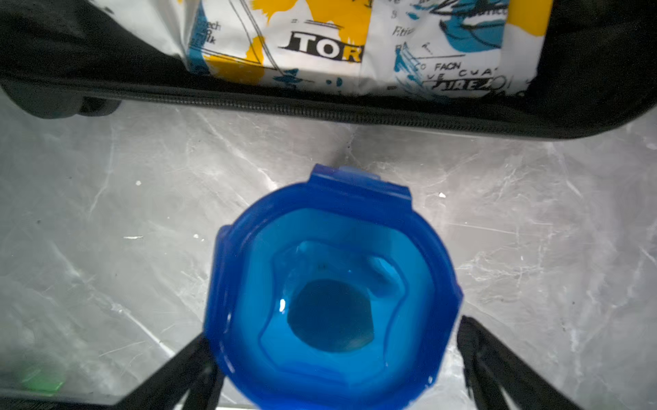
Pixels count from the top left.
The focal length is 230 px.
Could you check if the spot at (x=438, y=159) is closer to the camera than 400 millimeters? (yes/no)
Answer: yes
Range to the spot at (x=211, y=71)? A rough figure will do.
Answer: The spot at (x=211, y=71) sits about 144 millimeters away.
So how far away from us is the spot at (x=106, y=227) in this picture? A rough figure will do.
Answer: The spot at (x=106, y=227) sits about 225 millimeters away.
